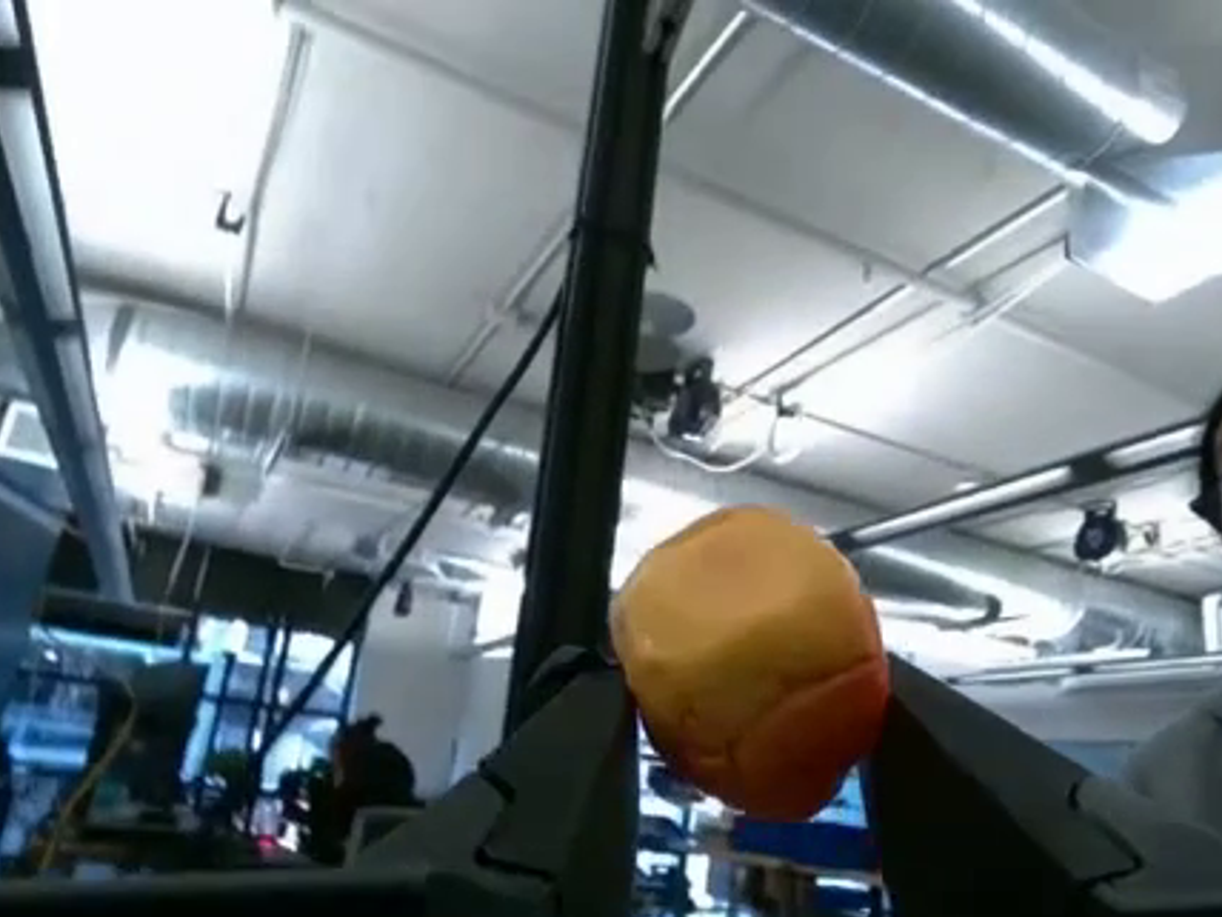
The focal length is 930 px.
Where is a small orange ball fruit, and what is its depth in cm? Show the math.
Pixel: (746, 638)
Edges: (689, 529), (825, 802)
Apparent size = √((825 - 689)² + (802 - 529)²) = 305 px
Actual size ≈ 3.2 cm
Distance from the camera = focal length · actual size / apparent size = 930 · 3.2 / 305 = 9.8 cm
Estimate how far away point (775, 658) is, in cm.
9.0
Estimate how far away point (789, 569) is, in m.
0.096
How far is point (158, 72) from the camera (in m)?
2.768
